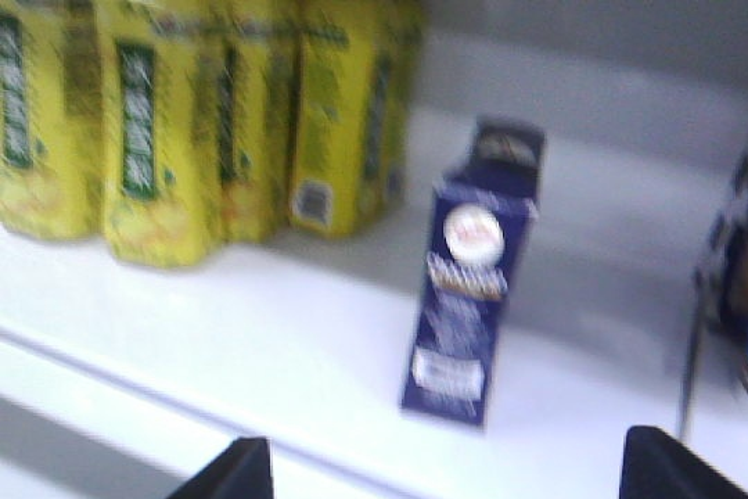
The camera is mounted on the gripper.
Wrist image vertical direction from the gripper axis for the dark navy cardboard cookie carton located at [485, 201]: up
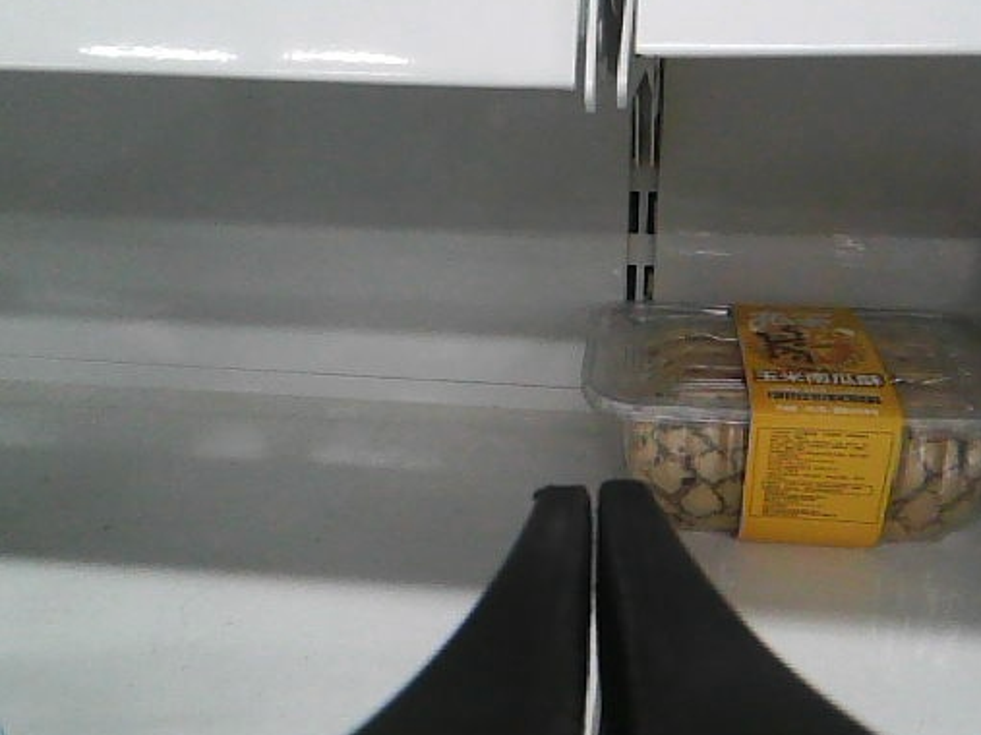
Wrist image vertical direction from the gripper axis for the white shelf board located at [223, 12]: up
